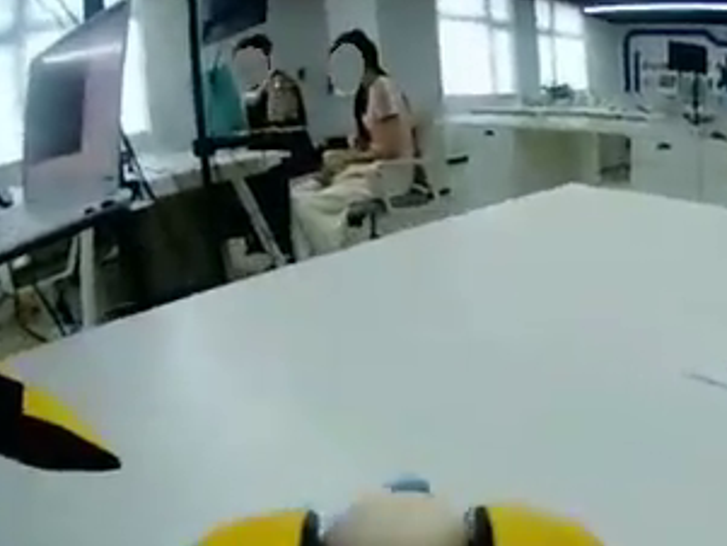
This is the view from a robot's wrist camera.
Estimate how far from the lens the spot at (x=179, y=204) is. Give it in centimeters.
~196.6 cm
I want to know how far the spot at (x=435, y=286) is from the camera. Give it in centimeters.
~51.3 cm
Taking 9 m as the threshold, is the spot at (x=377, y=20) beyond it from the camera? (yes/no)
no
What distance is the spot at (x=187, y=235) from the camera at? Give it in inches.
~78.6 in
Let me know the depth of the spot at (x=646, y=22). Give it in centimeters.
~515.4 cm
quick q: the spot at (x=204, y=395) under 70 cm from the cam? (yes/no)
yes
